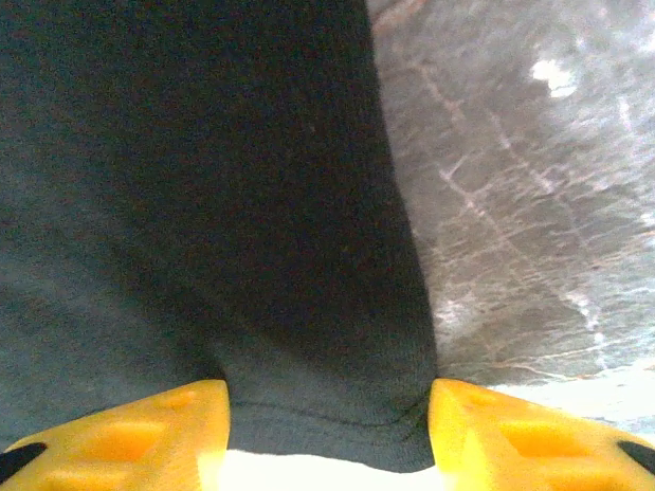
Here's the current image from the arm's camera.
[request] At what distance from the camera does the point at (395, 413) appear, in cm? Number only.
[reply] 9.8
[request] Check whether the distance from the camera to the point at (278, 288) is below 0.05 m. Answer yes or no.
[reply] no
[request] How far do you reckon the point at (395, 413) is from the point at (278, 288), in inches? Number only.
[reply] 1.8
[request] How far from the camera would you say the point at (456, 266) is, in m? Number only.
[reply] 0.073
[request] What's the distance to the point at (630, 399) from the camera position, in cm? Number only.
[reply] 9.4
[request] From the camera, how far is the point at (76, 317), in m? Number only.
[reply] 0.088
